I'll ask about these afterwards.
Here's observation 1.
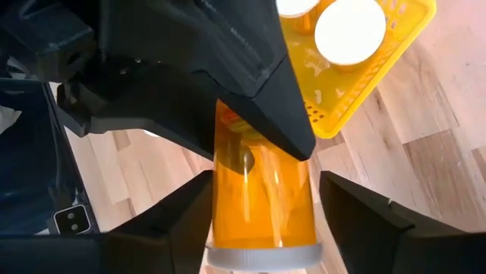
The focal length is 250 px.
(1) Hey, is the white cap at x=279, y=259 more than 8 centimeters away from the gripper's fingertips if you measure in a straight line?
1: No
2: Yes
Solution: 1
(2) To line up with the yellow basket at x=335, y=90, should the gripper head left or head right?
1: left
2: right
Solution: 2
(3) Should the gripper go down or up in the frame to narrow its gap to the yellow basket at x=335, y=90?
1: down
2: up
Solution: 2
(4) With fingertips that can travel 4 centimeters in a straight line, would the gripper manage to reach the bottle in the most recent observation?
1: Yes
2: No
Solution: 1
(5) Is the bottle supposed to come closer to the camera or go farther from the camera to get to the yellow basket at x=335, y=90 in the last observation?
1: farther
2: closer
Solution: 1
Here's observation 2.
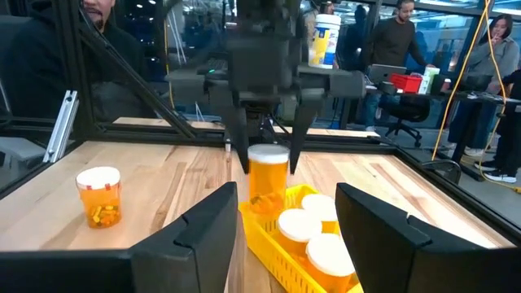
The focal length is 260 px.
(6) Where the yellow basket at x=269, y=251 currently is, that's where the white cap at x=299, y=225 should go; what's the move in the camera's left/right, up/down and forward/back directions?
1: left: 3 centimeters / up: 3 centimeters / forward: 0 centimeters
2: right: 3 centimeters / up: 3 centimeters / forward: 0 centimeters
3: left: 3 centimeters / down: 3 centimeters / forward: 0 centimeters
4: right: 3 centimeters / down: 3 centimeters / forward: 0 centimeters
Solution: 3
